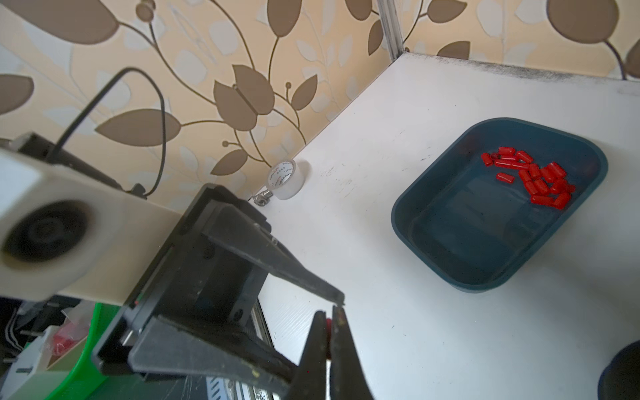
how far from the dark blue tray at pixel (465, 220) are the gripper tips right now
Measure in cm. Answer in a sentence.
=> The gap is 34.3 cm.
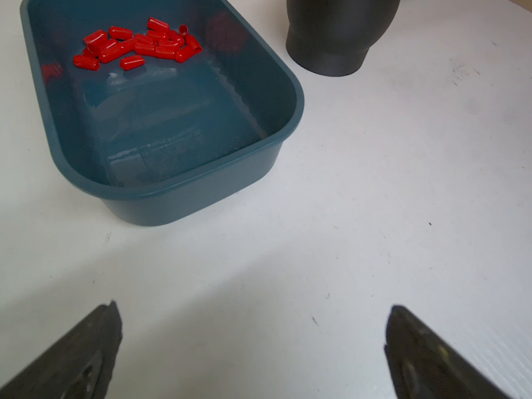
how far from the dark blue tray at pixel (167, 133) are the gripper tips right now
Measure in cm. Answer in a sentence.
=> The gap is 18.6 cm.
